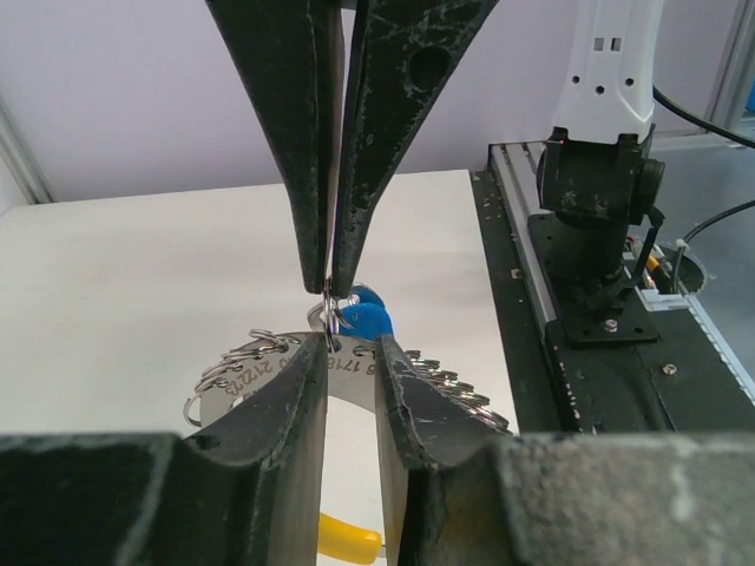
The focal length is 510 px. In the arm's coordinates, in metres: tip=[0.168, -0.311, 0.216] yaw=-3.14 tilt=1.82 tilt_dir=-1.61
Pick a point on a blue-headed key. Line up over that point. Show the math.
Blue-headed key: at (368, 317)
Going straight down, the gripper lands at: (349, 345)
Error right in the picture ≈ 0.006 m
Error up in the picture ≈ 0.013 m
Picture right, in the arm's axes = (cos(yaw), sin(yaw)) = (cos(-3.14), sin(-3.14)) = (-1.000, -0.002)
Picture up, in the arm's axes = (-sin(yaw), cos(yaw)) = (0.002, -1.000)
Move = error right × picture right + error up × picture up = 0.006 × (-1.000, -0.002) + 0.013 × (0.002, -1.000) = (-0.006, -0.013) m
New position = tip + move = (0.168, -0.311) + (-0.006, -0.013) = (0.162, -0.324) m
Distance to move = √((-0.006)² + (-0.013)²) = 0.014 m
Already lined up (within 0.02 m)? 0.014 < 0.02, so yes
